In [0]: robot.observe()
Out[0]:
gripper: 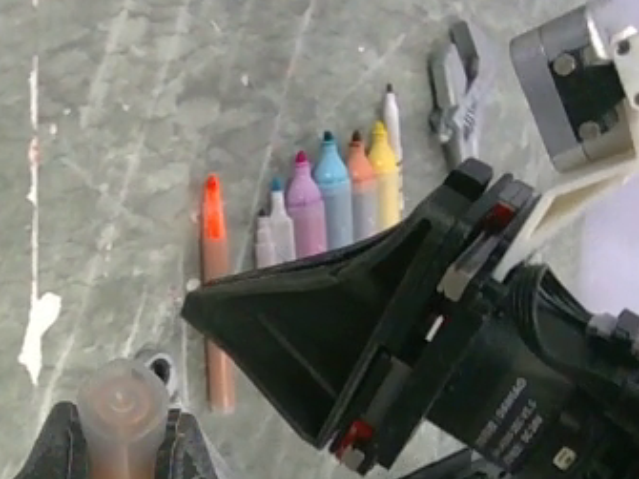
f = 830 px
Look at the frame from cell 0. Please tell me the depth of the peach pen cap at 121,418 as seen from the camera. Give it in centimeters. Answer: 11
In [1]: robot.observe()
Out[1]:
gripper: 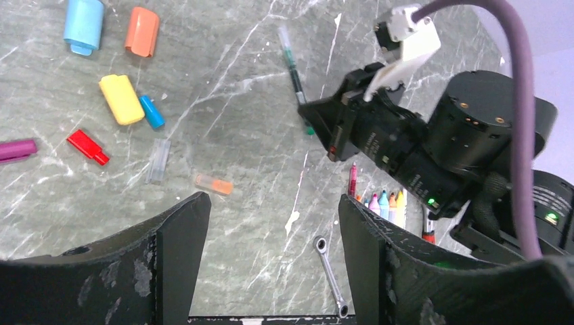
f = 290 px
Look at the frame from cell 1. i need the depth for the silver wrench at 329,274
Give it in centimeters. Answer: 42
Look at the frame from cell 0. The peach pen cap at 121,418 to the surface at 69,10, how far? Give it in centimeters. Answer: 22
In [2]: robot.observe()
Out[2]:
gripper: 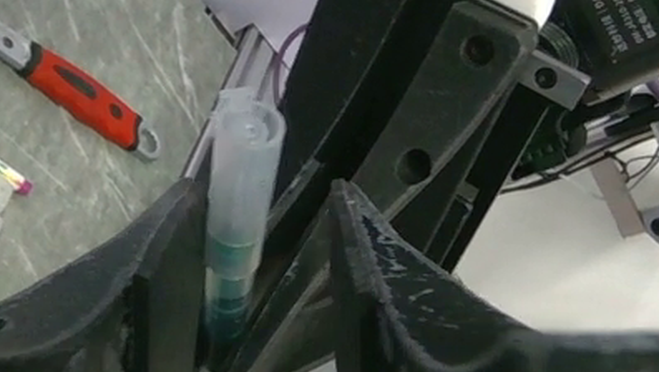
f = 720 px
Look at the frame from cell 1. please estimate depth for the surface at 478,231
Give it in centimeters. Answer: 22
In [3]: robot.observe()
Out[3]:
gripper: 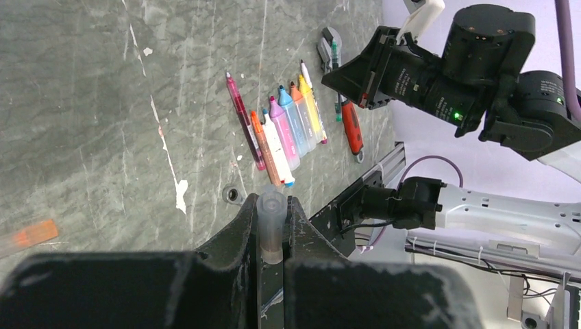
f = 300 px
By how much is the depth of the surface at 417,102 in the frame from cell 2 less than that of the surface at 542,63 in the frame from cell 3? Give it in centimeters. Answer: 41
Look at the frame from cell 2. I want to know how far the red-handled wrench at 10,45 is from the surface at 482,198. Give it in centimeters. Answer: 39
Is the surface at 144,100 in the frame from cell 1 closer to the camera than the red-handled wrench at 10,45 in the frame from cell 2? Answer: yes
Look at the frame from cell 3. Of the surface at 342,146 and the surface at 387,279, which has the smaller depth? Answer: surface at 387,279
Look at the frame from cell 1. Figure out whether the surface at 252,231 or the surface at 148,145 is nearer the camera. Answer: surface at 148,145
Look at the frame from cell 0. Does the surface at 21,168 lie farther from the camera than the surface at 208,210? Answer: no
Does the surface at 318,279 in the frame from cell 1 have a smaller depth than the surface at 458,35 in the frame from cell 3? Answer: no
